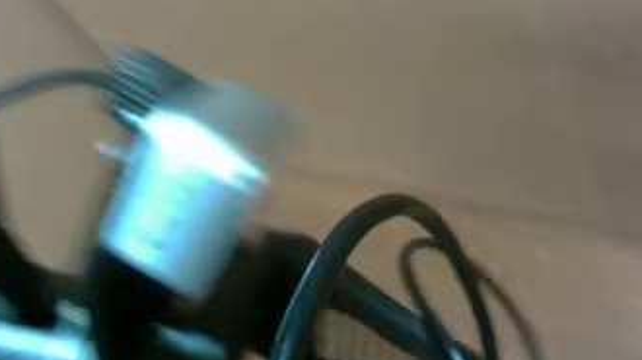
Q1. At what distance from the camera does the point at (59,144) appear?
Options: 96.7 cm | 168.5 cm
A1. 96.7 cm

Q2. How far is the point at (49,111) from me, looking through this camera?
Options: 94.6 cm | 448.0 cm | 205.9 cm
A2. 94.6 cm

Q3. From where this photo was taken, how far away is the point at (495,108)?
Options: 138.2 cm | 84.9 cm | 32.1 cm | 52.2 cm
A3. 52.2 cm

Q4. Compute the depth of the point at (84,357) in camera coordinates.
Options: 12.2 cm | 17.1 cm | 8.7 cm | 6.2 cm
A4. 17.1 cm

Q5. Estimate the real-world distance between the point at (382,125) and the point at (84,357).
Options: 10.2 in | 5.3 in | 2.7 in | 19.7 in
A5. 19.7 in

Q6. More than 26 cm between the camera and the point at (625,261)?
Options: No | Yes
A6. Yes

